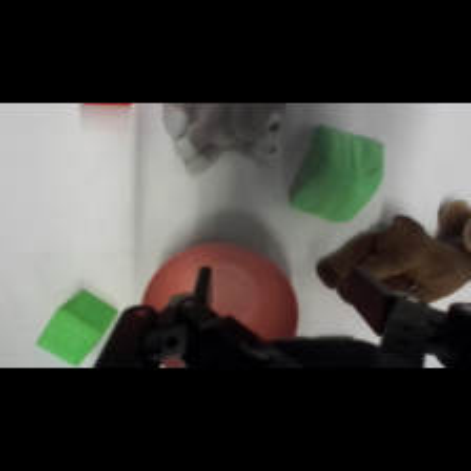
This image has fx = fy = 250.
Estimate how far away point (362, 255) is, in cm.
30.5
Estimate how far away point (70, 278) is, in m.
0.339
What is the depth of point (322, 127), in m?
0.286
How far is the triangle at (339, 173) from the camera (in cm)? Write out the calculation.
Actual span: about 9.2 cm
Endpoints: (324, 216), (353, 135)
Span in pixels = sqrt((353 - 324)^2 + (216 - 135)^2) = 86 px
Depth = focal length * actual span / span in pixels = 250 * 9.2 / 86 = 26.7 cm
